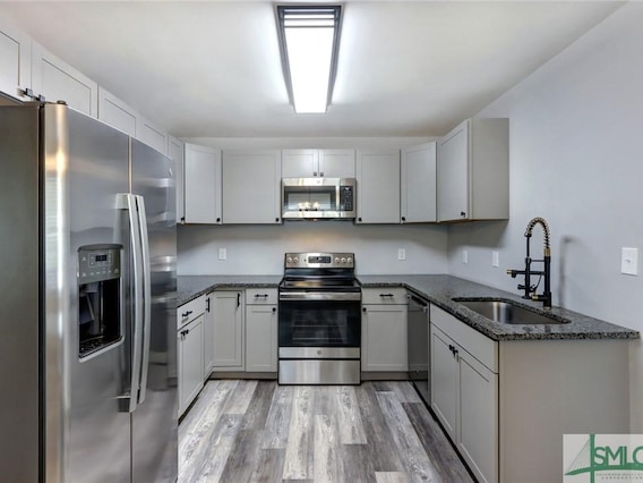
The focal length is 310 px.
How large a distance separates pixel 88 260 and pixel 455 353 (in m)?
1.88

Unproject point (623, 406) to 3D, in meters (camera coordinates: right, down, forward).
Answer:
(1.37, 0.75, 1.44)

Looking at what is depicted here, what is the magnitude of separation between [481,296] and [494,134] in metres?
1.22

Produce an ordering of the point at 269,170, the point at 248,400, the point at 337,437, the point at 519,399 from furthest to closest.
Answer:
1. the point at 269,170
2. the point at 248,400
3. the point at 337,437
4. the point at 519,399

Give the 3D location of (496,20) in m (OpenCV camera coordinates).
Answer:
(0.87, -1.09, 1.57)

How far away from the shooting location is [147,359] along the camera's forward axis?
4.11 feet

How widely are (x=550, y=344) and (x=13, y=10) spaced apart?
2.93m

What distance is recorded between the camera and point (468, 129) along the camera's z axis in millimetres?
2394

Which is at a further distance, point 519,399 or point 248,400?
point 248,400

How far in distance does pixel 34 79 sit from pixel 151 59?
0.59m

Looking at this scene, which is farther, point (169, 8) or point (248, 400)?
point (248, 400)

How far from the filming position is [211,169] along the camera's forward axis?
10.2 ft

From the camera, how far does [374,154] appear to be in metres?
3.21

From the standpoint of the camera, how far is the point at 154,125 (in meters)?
2.68

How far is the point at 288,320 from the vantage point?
112 inches

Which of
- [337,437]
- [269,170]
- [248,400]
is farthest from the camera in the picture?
[269,170]

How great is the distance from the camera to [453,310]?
1.87 m

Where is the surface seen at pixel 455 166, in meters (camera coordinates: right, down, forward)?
(1.10, -0.62, 2.60)

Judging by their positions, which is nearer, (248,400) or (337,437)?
(337,437)

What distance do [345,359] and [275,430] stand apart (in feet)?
2.94

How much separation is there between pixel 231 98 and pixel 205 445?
2.44m

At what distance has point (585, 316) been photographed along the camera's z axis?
167 cm

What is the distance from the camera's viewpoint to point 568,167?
1797mm
